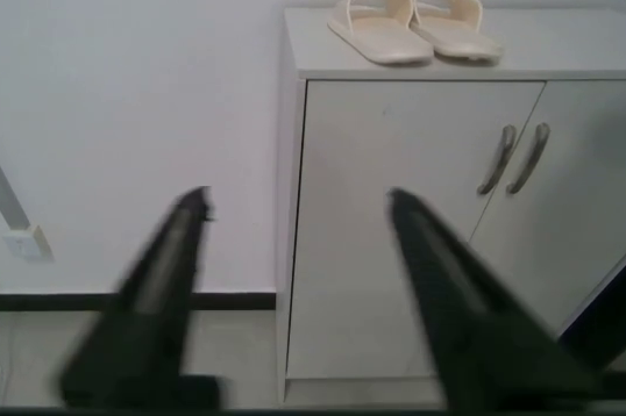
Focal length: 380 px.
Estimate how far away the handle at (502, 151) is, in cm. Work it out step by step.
True size: about 7.3 cm
Edge pixels: (484, 194), (513, 126)
Size in pixels = sqrt((513 - 484)^2 + (194 - 126)^2) = 74 px
Distance = focal length * true size / size in pixels = 380 * 7.3 / 74 = 37.5 cm
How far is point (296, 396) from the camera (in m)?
0.74
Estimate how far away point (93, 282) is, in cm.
80.6
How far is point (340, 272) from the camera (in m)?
0.47
